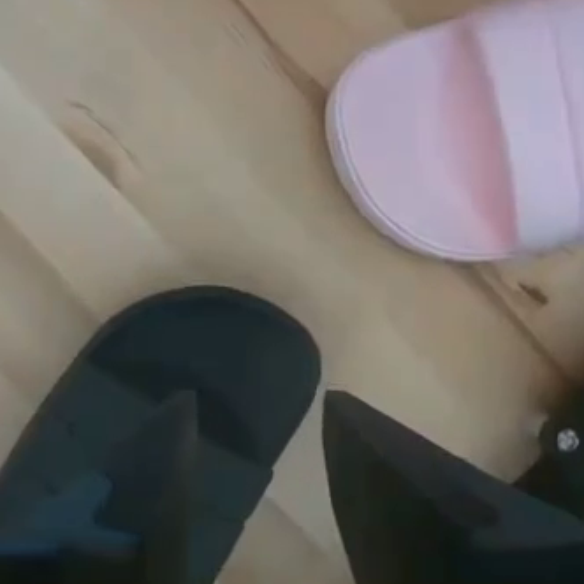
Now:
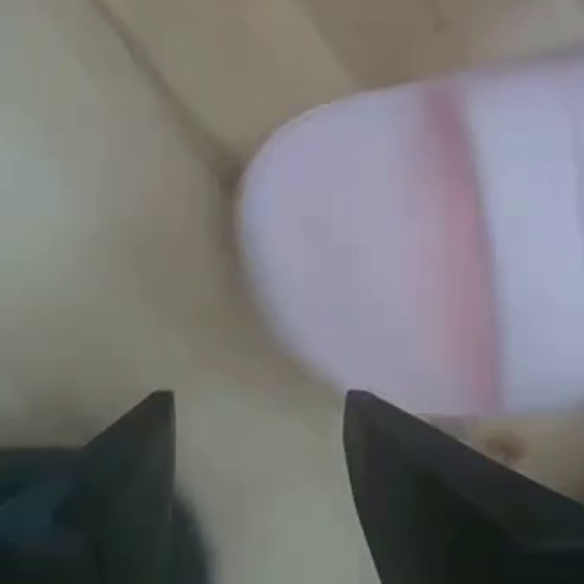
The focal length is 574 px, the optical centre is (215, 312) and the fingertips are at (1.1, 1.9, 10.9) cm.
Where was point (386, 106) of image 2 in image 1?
[426, 39]
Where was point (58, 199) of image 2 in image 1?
[206, 126]
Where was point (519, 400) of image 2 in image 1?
[528, 234]
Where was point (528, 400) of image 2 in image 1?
[535, 234]
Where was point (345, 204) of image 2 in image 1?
[401, 109]
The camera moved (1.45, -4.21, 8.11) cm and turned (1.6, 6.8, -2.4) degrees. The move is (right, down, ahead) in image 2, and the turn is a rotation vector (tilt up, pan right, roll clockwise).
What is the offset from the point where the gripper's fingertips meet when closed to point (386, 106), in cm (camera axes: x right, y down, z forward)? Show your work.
In image 1: (426, 39)
Lens distortion: small
Corrected for the turn = (426, 39) rotated by (-1.6, -6.8, 2.4) degrees = (360, 75)
Shift in y = 75 − 106 = -31 px
Pixels from centre = 75 − 312 = -237 px
Depth = (focal length × move down − pixels from centre × move ahead) / shift = (574 × (-4.21) − (-237) × 8.11) / (-31) = (-2416.54 − (-1922.07)) / (-31) = -494.47 / (-31) = 16.0 cm
Right of the camera = (x − centre x) × depth / focal length = (386 − 215) × 16.0 / 574 = 4.8 cm
Down from the camera = (y − centre y) × depth / focal length = (106 − 312) × 16.0 / 574 = -5.7 cm
Offset = (right, down, depth) − fingertips = (4.8, -5.7, 16.0) − (1.1, 1.9, 10.9) = (3.7, -7.6, 5.1) cm
Between the fingers? no
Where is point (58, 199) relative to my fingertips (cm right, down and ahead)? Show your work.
In image 1: (206, 126)
Lens distortion: small
Corrected for the turn = (206, 126) rotated by (-1.6, -6.8, 2.4) degrees = (145, 141)
Shift in x = 145 − 58 = 87 px
Pixels from centre = 145 − 215 = -70 px
Depth = (focal length × move right − pixels from centre × move ahead) / shift = (574 × 1.45 − (-70) × 8.11) / 87 = (832.3 − (-567.7)) / 87 = 1400 / 87 = 16.1 cm
Right of the camera = (x − centre x) × depth / focal length = (58 − 215) × 16.1 / 574 = -4.4 cm
Down from the camera = (y − centre y) × depth / focal length = (199 − 312) × 16.1 / 574 = -3.2 cm
Offset = (right, down, depth) − fingertips = (-4.4, -3.2, 16.1) − (1.1, 1.9, 10.9) = (-5.5, -5.1, 5.2) cm
Between the fingers? no
